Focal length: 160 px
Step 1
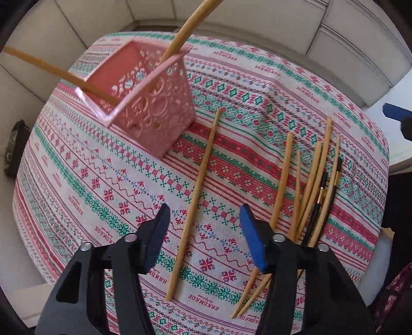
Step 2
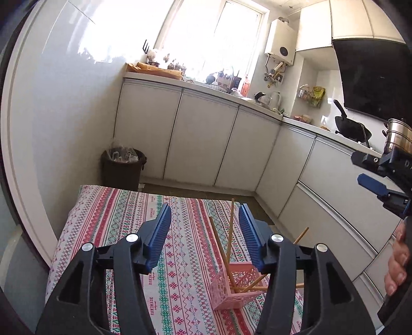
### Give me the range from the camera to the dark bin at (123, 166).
Approximately 75.1cm.

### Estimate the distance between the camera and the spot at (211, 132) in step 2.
Approximately 104.4cm.

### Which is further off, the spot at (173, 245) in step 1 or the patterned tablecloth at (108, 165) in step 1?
The patterned tablecloth at (108, 165) in step 1 is further.

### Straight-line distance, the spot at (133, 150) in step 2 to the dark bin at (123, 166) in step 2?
Best guess: 20.9cm.

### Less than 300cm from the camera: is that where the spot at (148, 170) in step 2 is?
yes

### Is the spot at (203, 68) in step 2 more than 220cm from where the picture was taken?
no

